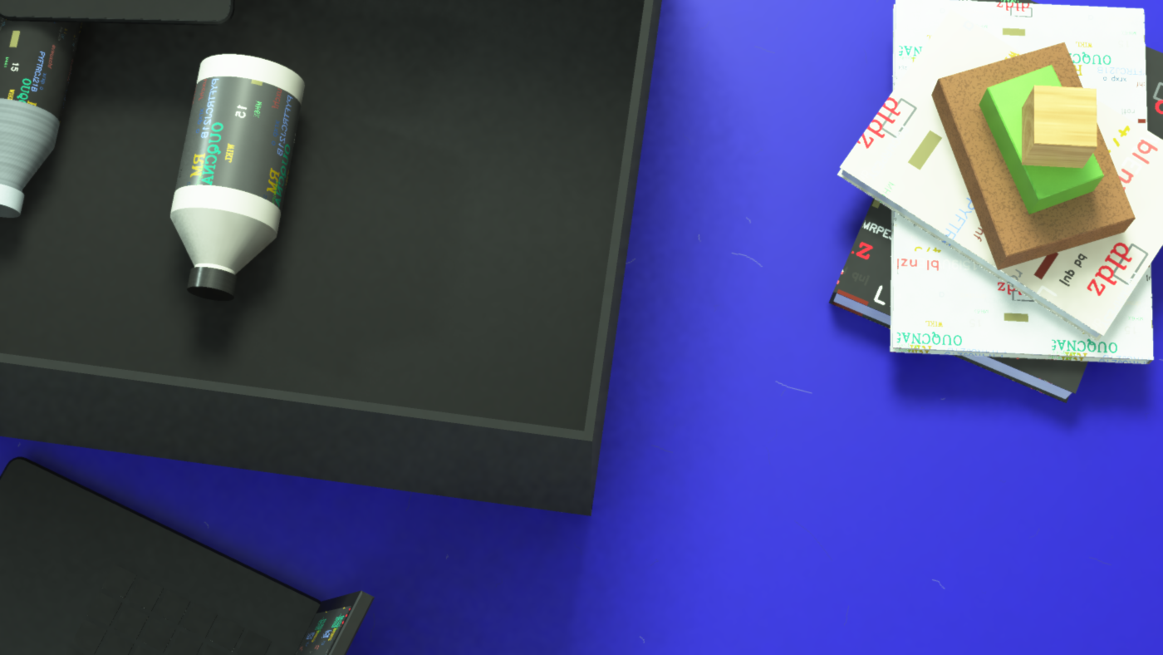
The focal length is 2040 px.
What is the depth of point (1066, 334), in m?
1.284
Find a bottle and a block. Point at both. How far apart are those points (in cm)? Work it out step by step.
Bottle: at (234, 167), depth: about 128.0 cm
Block: at (1059, 126), depth: about 120.5 cm
Difference in the image plane: about 50.0 cm
Depth difference = 128.0 - 120.5 = 7.5 cm
Straight-line distance = sqrt(difference in the image plane^2 + depth difference^2) = sqrt(50.0^2 + 7.5^2) = 50.6 cm
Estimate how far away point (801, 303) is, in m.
1.329
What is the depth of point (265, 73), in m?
1.299
